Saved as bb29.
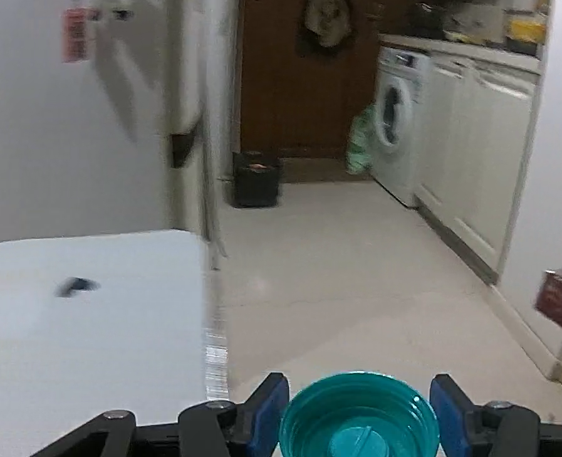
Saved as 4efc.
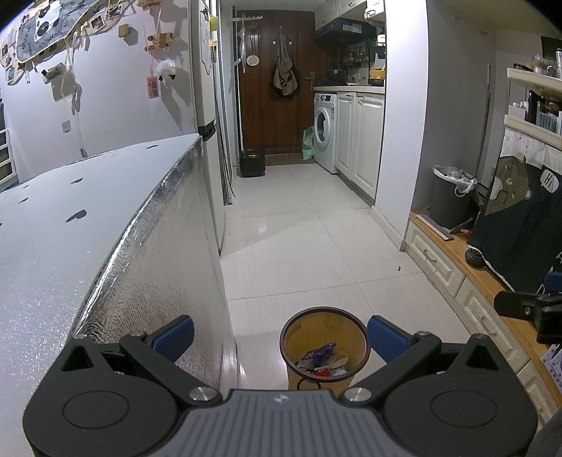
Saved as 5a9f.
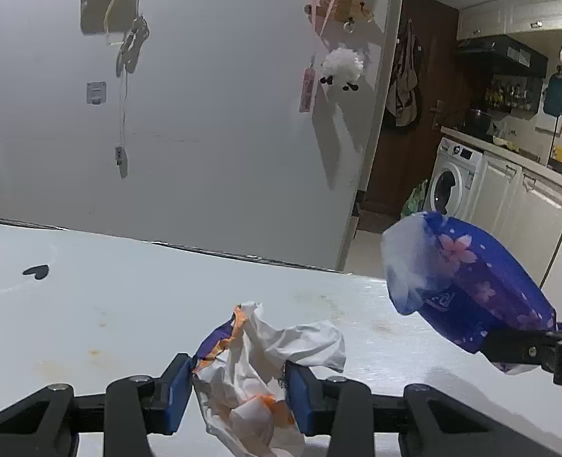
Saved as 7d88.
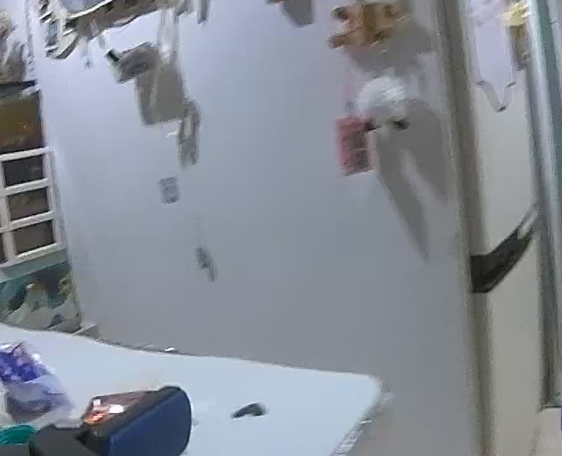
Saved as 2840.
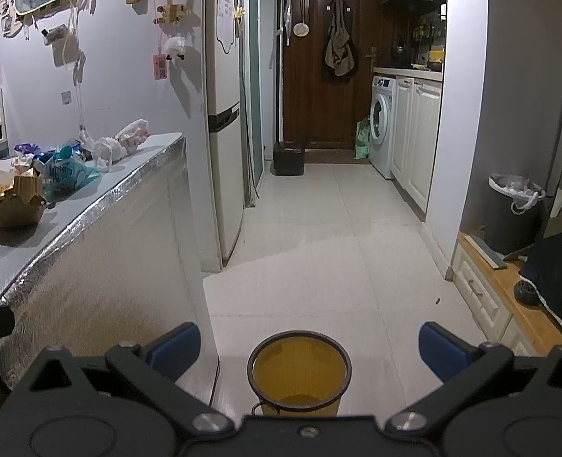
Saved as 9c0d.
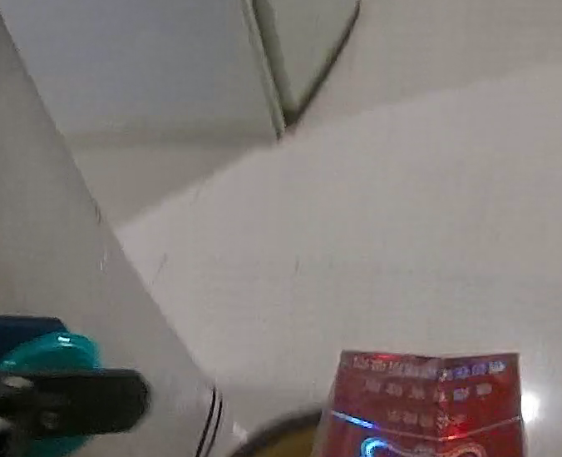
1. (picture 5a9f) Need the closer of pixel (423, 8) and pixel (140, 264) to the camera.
Pixel (140, 264)
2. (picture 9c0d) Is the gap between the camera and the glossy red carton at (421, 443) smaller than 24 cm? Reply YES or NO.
YES
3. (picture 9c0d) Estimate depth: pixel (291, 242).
101 cm
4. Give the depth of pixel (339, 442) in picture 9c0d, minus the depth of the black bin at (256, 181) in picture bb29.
-229 cm
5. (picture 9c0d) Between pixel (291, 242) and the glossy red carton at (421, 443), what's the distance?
89 cm
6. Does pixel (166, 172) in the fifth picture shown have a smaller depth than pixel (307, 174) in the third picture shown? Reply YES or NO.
YES
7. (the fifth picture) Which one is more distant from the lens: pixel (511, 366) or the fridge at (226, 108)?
The fridge at (226, 108)
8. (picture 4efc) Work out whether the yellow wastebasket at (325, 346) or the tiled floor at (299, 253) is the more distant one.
The tiled floor
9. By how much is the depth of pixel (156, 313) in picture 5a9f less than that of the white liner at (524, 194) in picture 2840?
74 cm
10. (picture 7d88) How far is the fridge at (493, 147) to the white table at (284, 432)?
79 cm
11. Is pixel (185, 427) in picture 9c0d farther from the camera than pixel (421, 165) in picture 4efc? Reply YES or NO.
NO
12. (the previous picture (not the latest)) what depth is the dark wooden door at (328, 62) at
300 cm
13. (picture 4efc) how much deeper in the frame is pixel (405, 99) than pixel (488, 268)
23 cm
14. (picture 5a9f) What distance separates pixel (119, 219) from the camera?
94 cm
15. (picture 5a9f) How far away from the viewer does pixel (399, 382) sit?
26 cm
